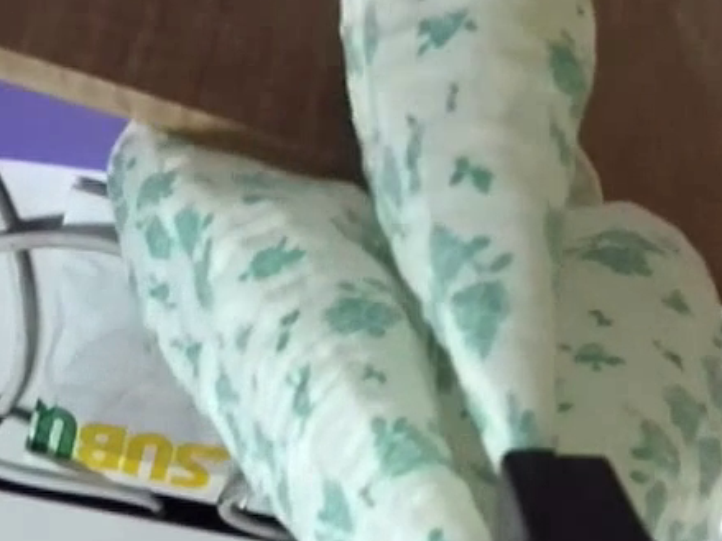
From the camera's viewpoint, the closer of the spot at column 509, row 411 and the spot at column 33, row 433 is the spot at column 509, row 411.
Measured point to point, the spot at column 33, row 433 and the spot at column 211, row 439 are 9.3 cm apart.
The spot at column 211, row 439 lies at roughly 62.8 cm from the camera.
